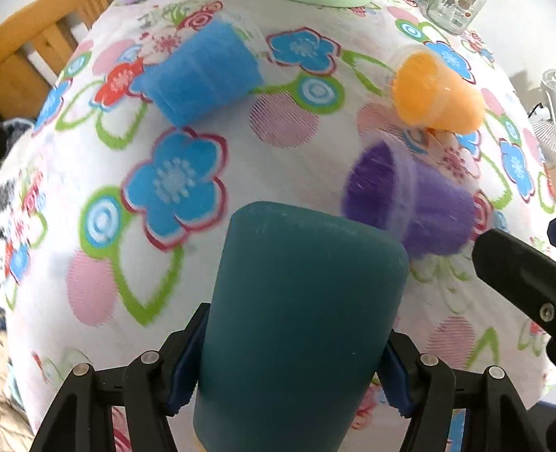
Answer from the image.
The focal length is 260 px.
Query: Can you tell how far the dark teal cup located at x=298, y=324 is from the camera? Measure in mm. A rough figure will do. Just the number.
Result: 64
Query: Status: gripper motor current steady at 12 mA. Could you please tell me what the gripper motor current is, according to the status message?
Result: The gripper motor current is 12 mA.
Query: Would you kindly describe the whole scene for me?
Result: A table with a colourful floral covering is seen from above, with several plastic cups lying on it. A teal object is held close to the camera between black gripper fingers, and part of a wooden chair shows in the upper left corner.
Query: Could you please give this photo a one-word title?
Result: Tabletop
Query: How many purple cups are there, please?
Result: There is one purple cup.
